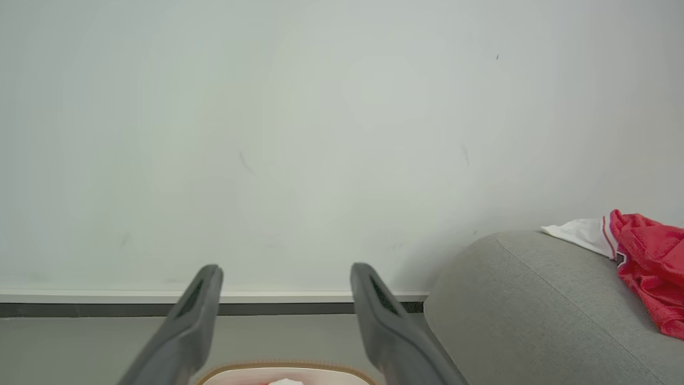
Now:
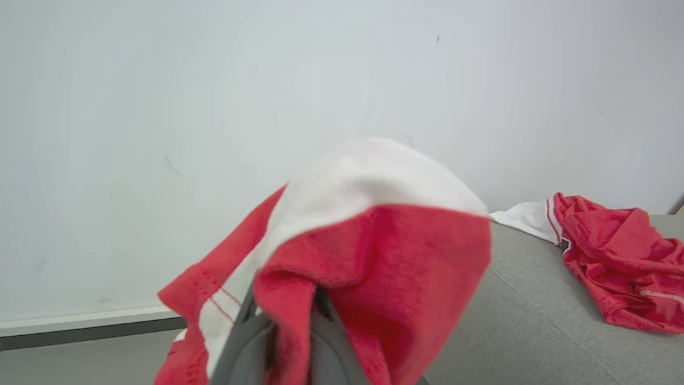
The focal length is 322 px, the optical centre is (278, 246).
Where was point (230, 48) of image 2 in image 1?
[306, 61]
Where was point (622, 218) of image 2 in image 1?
[681, 235]
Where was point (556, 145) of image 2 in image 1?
[617, 166]
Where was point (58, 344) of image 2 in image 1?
[125, 316]
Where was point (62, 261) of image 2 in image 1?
[141, 240]
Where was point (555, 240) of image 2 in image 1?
[610, 254]
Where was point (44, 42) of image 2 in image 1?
[156, 51]
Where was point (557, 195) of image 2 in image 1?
[615, 212]
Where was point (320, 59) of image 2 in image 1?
[385, 73]
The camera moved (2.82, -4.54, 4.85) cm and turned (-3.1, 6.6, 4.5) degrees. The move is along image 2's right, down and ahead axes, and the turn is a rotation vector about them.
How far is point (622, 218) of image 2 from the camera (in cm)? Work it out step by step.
Same point in image 1: (681, 235)
Lens distortion: too large to triangulate
Depth by eye ≈ 46.5 cm
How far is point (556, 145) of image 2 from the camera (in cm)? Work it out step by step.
Same point in image 1: (617, 166)
Lens distortion: too large to triangulate
Depth by eye ≈ 73.5 cm
